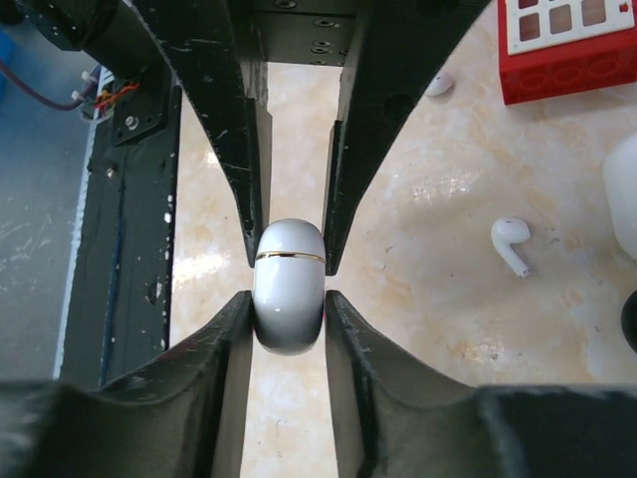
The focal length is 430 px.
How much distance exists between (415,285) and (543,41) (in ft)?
0.47

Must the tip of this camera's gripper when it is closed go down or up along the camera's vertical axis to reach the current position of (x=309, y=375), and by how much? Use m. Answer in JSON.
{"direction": "down", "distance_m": 0.062}

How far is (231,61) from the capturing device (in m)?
0.10

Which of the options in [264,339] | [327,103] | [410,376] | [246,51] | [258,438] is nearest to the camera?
[410,376]

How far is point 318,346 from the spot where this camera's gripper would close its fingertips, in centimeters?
12.4

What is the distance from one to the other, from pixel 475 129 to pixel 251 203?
0.18 meters

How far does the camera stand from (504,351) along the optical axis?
0.22 m

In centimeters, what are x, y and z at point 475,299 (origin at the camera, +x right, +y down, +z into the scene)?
(8.3, 3.2, 23.3)

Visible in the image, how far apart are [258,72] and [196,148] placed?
0.27 m

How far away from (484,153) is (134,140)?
12.75 inches

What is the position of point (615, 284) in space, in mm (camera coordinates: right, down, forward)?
(140, 21, 207)

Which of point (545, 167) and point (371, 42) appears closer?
point (371, 42)

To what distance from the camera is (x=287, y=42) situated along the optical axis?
14.2 centimetres

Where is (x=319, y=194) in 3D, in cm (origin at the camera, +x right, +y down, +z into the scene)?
(0.1, -3.1, 30.0)

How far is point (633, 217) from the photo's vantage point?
193 mm

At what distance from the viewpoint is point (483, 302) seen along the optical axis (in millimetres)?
231

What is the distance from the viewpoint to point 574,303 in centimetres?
21.1

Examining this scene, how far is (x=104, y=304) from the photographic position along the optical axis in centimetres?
36.0

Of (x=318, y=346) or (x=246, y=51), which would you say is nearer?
(x=246, y=51)

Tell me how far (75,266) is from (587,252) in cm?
40.4

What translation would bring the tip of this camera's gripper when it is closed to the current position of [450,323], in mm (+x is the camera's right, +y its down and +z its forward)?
(81, 24, 86)

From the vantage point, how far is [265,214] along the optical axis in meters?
0.15

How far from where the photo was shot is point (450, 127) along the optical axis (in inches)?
10.68

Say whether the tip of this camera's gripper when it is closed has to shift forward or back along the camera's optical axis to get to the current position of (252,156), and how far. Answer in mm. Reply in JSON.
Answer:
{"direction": "back", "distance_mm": 22}

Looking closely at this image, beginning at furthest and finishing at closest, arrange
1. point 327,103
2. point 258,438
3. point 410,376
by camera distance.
1. point 327,103
2. point 258,438
3. point 410,376

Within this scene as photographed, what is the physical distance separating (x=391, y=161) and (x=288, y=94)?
117 millimetres

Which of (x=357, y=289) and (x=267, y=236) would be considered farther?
(x=357, y=289)
